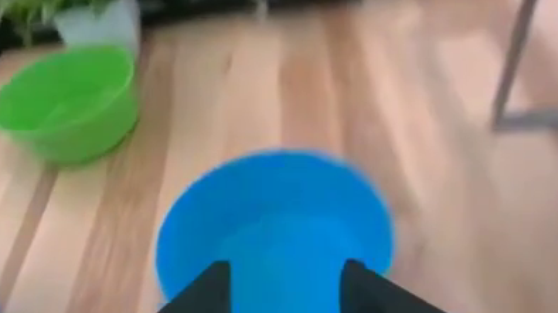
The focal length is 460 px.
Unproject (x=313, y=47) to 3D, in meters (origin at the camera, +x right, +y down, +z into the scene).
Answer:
(0.030, -0.097, 0.426)

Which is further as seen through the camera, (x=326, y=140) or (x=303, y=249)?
(x=326, y=140)

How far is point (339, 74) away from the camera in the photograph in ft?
1.287

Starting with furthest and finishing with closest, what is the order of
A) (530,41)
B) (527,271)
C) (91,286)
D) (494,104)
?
1. (530,41)
2. (494,104)
3. (91,286)
4. (527,271)

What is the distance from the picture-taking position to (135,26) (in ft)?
1.430

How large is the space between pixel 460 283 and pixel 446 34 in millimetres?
242

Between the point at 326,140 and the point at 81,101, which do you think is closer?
the point at 326,140

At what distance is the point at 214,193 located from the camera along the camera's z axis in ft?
0.943

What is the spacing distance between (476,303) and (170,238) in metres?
0.166

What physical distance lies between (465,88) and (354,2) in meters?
0.164

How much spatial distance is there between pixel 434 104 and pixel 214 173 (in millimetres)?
173

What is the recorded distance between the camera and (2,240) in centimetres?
30.7

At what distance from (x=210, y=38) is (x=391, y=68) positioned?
0.592 feet

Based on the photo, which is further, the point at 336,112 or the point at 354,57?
the point at 354,57

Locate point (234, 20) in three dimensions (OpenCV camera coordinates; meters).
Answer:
(-0.047, -0.137, 0.480)

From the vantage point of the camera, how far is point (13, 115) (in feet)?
1.184

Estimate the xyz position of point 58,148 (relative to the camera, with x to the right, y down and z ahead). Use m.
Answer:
(-0.163, -0.007, 0.331)

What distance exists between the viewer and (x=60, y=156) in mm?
339

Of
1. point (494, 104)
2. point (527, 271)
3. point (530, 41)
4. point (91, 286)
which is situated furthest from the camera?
point (530, 41)

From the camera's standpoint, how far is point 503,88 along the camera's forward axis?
0.313 m

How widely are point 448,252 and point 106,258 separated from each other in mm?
206

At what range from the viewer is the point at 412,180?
301mm

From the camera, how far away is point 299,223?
286 mm
